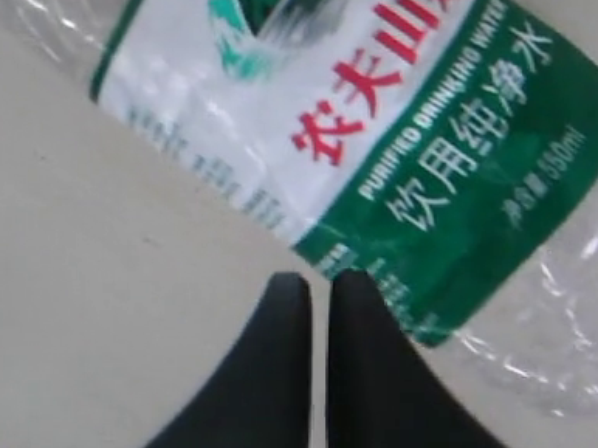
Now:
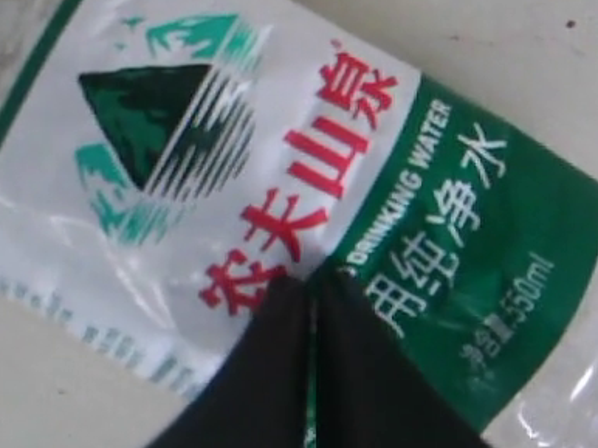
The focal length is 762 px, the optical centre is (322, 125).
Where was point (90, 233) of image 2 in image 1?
[212, 68]
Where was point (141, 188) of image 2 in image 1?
[256, 35]
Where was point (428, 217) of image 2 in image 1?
[484, 86]
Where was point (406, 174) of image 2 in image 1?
[468, 50]
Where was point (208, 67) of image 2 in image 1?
out of view
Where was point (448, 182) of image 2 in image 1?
[501, 61]
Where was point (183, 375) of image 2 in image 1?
[270, 206]
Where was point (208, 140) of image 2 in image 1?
[312, 2]
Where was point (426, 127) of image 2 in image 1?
[486, 17]
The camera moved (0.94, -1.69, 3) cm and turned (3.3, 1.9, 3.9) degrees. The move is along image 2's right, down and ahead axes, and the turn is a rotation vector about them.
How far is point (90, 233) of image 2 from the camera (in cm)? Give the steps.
In image 1: (212, 68)
Lens distortion: small
Without the rotation = (212, 68) rotated by (-3.3, -1.9, -3.9) degrees = (184, 120)
Shift in y = 120 - 233 = -113 px
Pixels from centre = 120 - 125 = -5 px
Depth = (focal length * move down - pixels from centre * move ahead) / shift = (762 * (-1.69) - (-5) * 3) / (-113) = (-1287.78 - (-15)) / (-113) = -1272.78 / (-113) = 11.3 cm
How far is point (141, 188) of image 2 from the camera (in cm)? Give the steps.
In image 1: (256, 35)
Lens distortion: small
Without the rotation = (256, 35) rotated by (-3.3, -1.9, -3.9) degrees = (226, 85)
Shift in y = 85 - 188 = -103 px
Pixels from centre = 85 - 125 = -40 px
Depth = (focal length * move down - pixels from centre * move ahead) / shift = (762 * (-1.69) - (-40) * 3) / (-103) = (-1287.78 - (-120)) / (-103) = -1167.78 / (-103) = 11.3 cm
